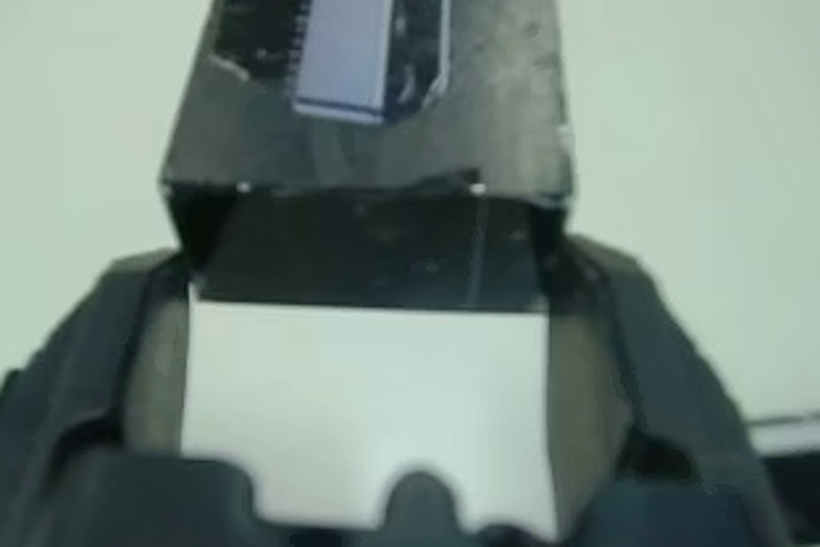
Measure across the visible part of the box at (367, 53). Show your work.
Actual size ≈ 5.4 cm
Endpoints: (198, 53), (558, 53)
Size in the image = 558 − 198 = 360 px
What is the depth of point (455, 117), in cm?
10.8
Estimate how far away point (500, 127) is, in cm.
10.6
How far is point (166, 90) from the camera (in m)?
0.422
